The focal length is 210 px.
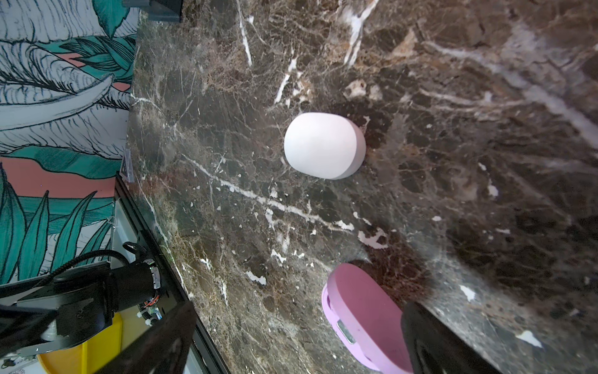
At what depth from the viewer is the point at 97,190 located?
1.730 feet

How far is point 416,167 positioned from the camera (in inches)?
5.13

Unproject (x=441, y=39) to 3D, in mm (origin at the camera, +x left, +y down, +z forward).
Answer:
(-83, -83, 120)

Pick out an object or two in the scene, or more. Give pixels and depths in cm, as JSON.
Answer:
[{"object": "closed white charging case", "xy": [324, 146], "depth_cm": 14.0}]

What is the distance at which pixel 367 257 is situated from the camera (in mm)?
152

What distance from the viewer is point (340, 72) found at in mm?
158

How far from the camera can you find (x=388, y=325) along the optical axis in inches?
4.18

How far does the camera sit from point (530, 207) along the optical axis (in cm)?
10.2

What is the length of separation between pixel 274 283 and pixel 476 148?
0.188 m

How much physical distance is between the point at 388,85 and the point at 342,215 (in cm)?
9.0

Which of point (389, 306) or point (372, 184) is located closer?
point (389, 306)

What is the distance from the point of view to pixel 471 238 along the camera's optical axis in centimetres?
11.6

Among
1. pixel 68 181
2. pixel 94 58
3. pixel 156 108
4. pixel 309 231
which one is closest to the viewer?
pixel 309 231

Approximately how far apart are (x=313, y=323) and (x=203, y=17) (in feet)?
1.160

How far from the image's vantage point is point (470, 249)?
0.117 meters

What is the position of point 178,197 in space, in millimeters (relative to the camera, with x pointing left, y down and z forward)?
(187, 6, 331)

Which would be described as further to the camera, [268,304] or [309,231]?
[268,304]

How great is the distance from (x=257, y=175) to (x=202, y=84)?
15.2cm
